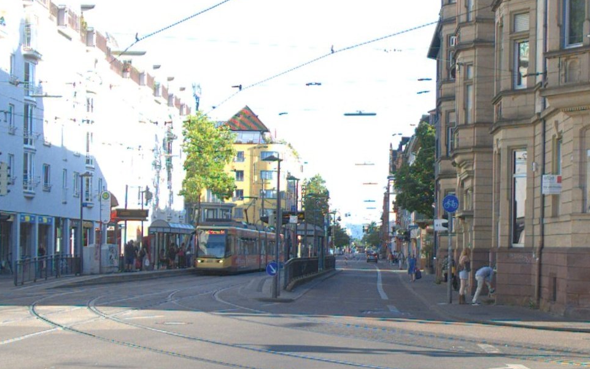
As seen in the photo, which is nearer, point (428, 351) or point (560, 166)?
point (428, 351)

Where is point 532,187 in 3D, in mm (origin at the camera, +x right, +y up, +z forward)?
(7287, -78, 30010)

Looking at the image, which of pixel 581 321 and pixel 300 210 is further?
pixel 300 210

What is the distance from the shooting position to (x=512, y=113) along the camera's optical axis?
101 feet

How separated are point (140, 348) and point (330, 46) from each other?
818 centimetres

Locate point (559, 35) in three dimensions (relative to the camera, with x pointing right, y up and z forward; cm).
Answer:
(662, 355, 2466)

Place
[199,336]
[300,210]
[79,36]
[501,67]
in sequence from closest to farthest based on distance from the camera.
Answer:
[199,336], [501,67], [300,210], [79,36]

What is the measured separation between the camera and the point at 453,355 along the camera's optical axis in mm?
14811

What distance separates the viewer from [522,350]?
15.5 meters

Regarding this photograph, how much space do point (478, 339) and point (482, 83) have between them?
22.6 meters

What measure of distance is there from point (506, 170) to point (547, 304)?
5141mm

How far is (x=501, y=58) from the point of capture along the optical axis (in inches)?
1288

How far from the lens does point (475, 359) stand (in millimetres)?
14201

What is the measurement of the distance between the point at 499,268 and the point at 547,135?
4421 millimetres

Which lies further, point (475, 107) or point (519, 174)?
point (475, 107)

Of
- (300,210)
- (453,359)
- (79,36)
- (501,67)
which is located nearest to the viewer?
(453,359)

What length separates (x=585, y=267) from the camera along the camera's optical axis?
24.1 m

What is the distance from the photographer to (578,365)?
13492 millimetres

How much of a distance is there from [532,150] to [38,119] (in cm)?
4034

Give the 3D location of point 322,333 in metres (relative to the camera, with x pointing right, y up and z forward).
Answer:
(0.51, -2.65, 18.35)

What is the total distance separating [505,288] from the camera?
3049 centimetres

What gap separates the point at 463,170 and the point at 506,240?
13147 mm

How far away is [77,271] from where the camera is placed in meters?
46.2
